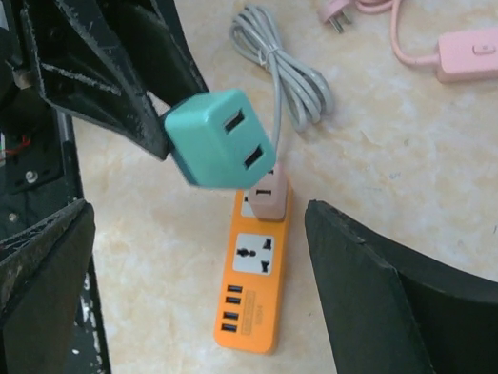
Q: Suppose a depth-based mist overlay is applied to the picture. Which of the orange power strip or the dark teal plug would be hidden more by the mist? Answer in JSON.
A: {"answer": "the orange power strip"}
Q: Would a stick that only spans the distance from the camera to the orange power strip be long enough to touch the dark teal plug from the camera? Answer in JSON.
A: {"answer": "yes"}
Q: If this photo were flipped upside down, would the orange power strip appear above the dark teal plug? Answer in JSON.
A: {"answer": "yes"}
